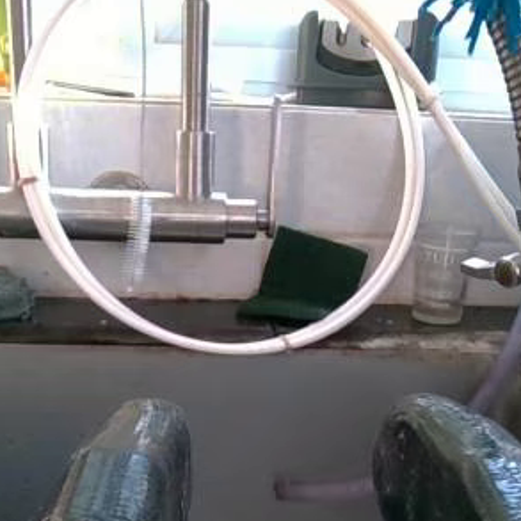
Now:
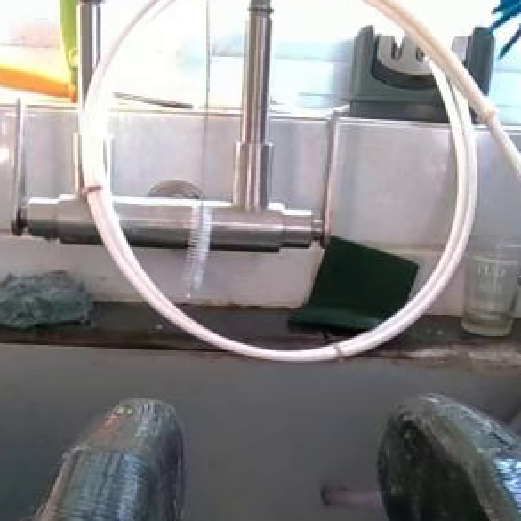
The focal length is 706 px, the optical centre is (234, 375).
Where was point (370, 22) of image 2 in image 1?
[313, 7]
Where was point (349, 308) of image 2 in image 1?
[298, 299]
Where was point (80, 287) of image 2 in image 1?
[22, 282]
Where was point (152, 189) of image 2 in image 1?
[94, 180]
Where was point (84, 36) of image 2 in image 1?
[14, 21]
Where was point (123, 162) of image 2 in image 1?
[62, 153]
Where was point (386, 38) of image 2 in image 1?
[331, 23]
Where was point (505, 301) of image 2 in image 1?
[455, 289]
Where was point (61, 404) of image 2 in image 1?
[3, 404]
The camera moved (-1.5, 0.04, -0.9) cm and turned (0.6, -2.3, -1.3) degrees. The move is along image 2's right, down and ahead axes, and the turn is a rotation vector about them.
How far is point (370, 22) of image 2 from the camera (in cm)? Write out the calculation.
Same point in image 1: (313, 7)
Lens distortion: small
With the camera's turn undone = (313, 7) rotated by (-0.6, 2.3, 1.3) degrees = (350, 17)
Disparity in x = 350 − 370 = -20 px
Pixels from centre = 350 − 234 = 116 px
Depth = (focal length × move right − pixels from centre × move ahead) / disparity = (706 × (-1.5) − 116 × (-0.9)) / (-20) = (-1059 − (-104.4)) / (-20) = -954.6 / (-20) = 47.7 cm
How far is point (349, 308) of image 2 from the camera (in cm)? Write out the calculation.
Same point in image 1: (298, 299)
Lens distortion: small
With the camera's turn undone = (298, 299) rotated by (-0.6, 2.3, 1.3) degrees = (328, 308)
Disparity in x = 328 − 349 = -21 px
Pixels from centre = 328 − 234 = 94 px
Depth = (focal length × move right − pixels from centre × move ahead) / disparity = (706 × (-1.5) − 94 × (-0.9)) / (-21) = (-1059 − (-84.6)) / (-21) = -974.4 / (-21) = 46.4 cm
